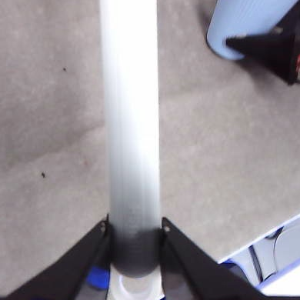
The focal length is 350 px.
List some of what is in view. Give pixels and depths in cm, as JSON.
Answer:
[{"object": "cup brush", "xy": [129, 104], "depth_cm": 10.8}]

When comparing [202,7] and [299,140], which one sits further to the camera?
[202,7]

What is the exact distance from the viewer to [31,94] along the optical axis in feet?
1.183

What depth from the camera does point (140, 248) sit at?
4.54 inches

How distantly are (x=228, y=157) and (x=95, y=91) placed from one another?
16.3 centimetres

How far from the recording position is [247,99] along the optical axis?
0.423m

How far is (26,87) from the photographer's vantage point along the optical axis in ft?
1.188

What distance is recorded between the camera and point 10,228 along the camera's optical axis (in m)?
0.311

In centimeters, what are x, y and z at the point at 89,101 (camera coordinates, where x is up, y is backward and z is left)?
(5.2, -37.3, 6.6)

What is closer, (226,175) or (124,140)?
(124,140)

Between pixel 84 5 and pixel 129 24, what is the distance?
0.346 meters

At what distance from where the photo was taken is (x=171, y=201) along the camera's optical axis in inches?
13.98

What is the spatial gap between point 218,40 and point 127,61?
1.088ft

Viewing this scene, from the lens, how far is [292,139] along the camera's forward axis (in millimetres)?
417

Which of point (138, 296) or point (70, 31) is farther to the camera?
point (70, 31)

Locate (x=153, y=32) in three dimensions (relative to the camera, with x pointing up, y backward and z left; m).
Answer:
(0.036, -0.108, -0.001)

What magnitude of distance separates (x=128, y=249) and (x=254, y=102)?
0.346 metres

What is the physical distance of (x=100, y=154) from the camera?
0.354 m
